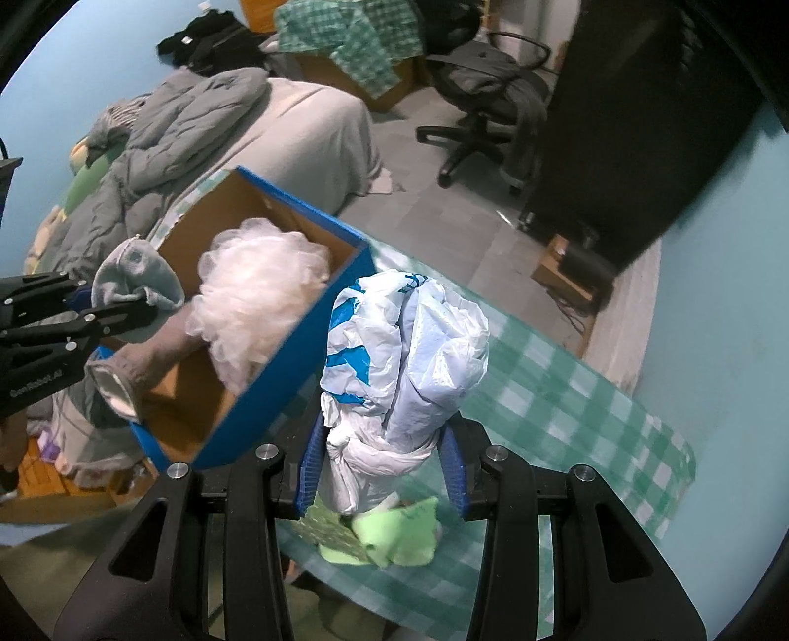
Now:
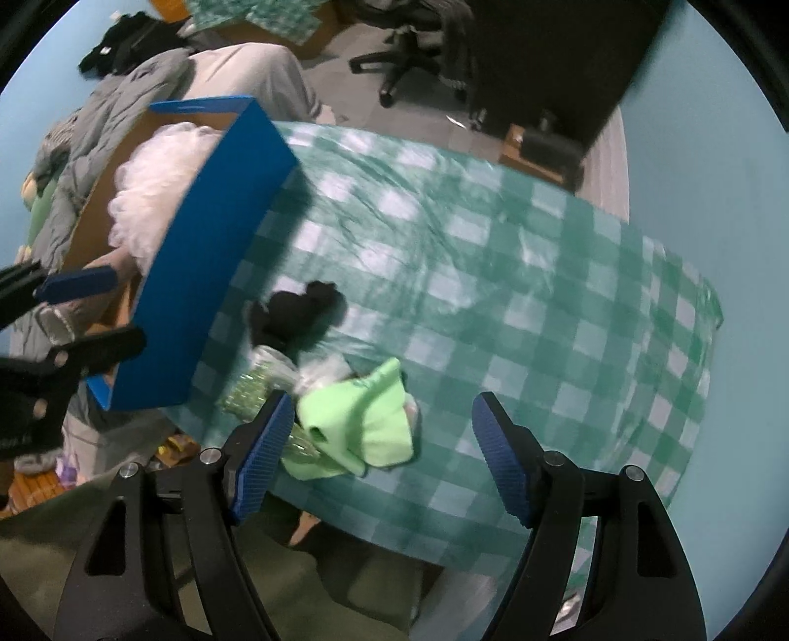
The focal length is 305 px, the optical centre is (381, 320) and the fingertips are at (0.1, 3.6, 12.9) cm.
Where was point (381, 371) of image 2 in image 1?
[422, 504]
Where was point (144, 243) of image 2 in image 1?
[231, 355]
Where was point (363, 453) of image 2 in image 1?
[393, 556]
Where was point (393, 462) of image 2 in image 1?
[413, 564]
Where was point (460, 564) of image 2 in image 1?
[437, 634]
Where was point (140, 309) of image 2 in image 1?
[222, 421]
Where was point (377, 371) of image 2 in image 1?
[419, 504]
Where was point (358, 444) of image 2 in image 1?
[392, 551]
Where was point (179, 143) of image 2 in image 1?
[284, 264]
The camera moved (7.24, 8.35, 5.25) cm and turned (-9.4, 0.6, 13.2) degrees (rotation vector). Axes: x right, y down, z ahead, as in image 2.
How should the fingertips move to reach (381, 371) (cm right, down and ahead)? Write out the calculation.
In image 1: (422, 504)
Lens distortion: too large to triangulate
Estimated depth: about 22.5 cm
Right of the camera = (x - centre x) * depth / focal length = (381 - 381) * 22.5 / 305 = 0.0 cm
Down from the camera = (y - centre y) * depth / focal length = (371 - 320) * 22.5 / 305 = 3.8 cm
From the fingertips = (right, down, depth) - fingertips = (0.0, 3.8, 22.5) - (0.1, 3.6, 12.9) = (-0.1, 0.2, 9.6) cm
If I closed now, would that point be between the fingertips? no
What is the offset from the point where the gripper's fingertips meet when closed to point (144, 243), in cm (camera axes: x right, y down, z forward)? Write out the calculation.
In image 1: (231, 355)
Lens distortion: too large to triangulate
Estimated depth: about 19.4 cm
Right of the camera: about -20.1 cm
Down from the camera: about -6.5 cm
From the fingertips = (right, down, depth) - fingertips = (-20.1, -6.5, 19.4) - (0.1, 3.6, 12.9) = (-20.2, -10.1, 6.5) cm
If I closed now, would that point be between the fingertips? no
